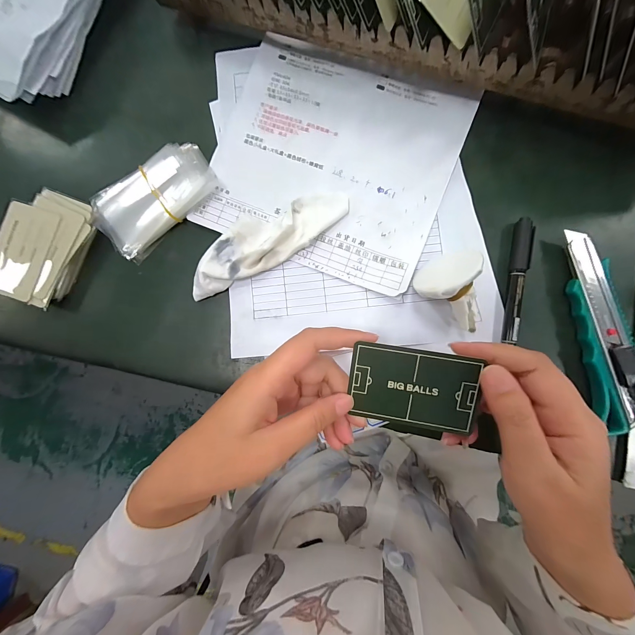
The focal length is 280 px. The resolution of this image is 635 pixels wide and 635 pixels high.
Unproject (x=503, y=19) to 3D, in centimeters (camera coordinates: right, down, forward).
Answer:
(13.1, -21.0, 19.7)

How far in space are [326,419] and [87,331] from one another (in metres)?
0.254

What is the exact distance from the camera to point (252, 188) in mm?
259

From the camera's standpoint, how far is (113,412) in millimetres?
1077

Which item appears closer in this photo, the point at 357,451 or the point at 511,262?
the point at 511,262

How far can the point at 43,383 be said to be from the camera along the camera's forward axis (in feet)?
3.602

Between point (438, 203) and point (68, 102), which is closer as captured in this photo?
point (438, 203)

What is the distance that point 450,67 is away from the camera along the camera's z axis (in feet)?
0.738

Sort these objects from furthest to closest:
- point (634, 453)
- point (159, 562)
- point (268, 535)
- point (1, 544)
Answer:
point (1, 544) > point (268, 535) > point (634, 453) > point (159, 562)

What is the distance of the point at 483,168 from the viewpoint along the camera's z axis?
0.809 feet

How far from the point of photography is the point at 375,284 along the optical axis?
0.242 m

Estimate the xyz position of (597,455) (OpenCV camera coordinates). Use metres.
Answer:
(0.149, 0.073, 0.148)

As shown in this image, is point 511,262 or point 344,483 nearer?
point 511,262

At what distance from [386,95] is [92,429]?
136.6 centimetres

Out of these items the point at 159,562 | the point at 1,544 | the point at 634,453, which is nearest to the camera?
the point at 159,562

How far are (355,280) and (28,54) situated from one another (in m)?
0.350

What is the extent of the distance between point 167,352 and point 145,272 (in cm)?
9.2

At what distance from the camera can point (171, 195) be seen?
0.252 m

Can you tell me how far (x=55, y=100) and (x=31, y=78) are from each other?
0.79 inches

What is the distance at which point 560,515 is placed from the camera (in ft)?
0.490

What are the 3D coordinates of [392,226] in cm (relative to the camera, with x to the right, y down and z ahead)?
(6.7, -8.1, 24.7)

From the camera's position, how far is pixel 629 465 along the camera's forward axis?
21.9 cm

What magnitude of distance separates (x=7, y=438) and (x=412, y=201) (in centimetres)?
160.0
